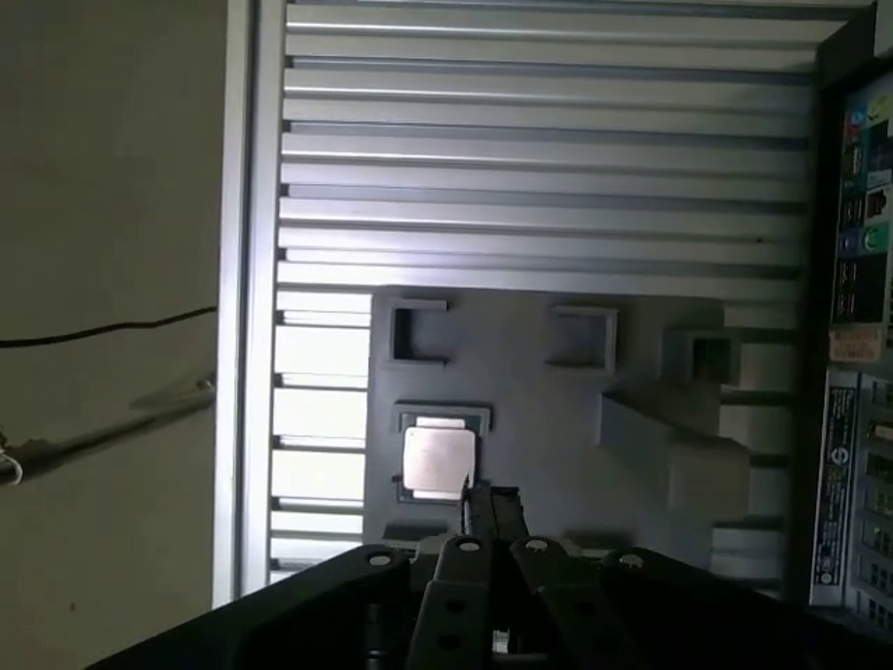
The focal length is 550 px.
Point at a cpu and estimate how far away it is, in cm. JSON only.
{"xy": [437, 458], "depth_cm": 32.6}
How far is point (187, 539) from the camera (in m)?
1.19
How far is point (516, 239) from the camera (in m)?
0.34
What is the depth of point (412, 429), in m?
0.33
